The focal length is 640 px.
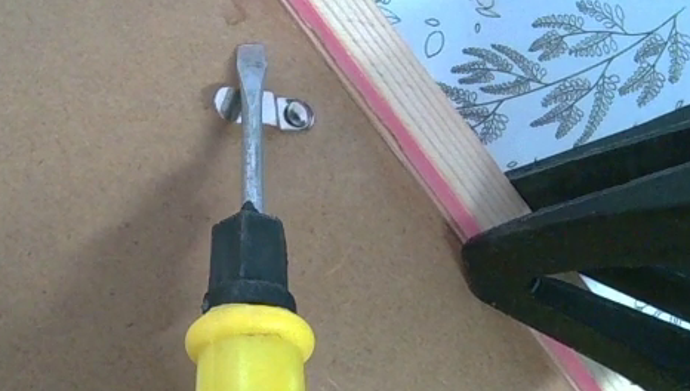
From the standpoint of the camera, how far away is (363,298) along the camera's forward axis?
0.138 meters

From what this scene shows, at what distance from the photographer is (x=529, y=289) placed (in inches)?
5.43

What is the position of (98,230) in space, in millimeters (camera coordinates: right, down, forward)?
(-47, 7, 116)

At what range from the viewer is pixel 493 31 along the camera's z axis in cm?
18.6

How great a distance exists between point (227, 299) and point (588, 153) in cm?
8.4

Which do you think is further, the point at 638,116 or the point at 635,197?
the point at 638,116

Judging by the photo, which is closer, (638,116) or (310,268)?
(310,268)

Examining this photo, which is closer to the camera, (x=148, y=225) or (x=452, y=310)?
(x=148, y=225)

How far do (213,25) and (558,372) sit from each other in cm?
11.2

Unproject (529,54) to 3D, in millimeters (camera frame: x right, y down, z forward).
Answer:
(50, -39, 189)

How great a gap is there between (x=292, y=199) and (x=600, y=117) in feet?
0.338

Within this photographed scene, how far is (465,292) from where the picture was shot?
15.0 cm

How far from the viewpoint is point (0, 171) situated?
4.37 inches

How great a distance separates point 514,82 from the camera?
0.185 meters

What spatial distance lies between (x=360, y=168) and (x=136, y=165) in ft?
0.162

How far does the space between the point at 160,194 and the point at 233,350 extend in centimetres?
4.8

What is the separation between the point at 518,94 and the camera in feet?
0.605

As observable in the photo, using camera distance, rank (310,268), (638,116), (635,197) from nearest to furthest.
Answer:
(635,197)
(310,268)
(638,116)

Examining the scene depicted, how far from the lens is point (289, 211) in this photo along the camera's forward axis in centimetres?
13.5

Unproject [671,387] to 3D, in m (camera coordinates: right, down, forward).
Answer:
(0.058, 0.035, 0.124)

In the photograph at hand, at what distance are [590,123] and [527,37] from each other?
0.097 ft

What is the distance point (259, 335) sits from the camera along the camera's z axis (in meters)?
0.088

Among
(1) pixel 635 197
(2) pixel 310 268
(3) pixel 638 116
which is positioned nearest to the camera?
(1) pixel 635 197
